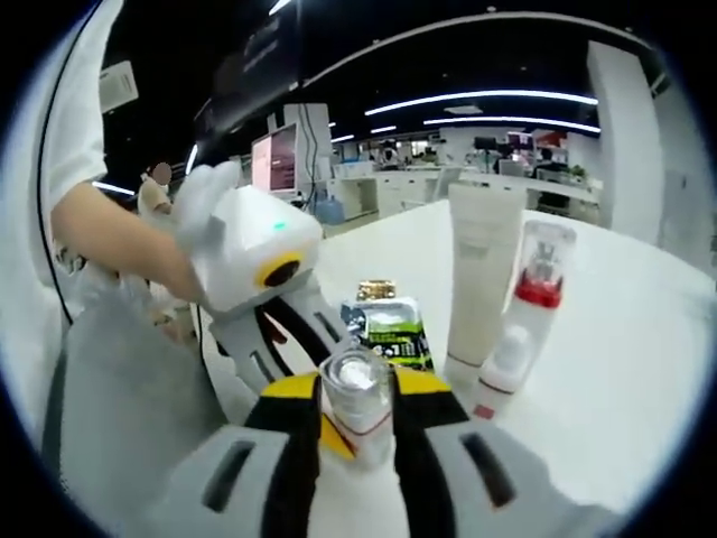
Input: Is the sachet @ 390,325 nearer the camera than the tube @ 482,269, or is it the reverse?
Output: The tube
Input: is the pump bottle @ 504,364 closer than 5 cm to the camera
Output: No
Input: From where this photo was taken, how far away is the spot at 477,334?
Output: 17.1 cm
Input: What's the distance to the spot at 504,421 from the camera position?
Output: 14.7 cm
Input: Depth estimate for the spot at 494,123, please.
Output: 391.3 cm
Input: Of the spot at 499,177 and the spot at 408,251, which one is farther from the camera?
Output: The spot at 499,177
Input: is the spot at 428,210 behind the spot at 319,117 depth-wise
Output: No
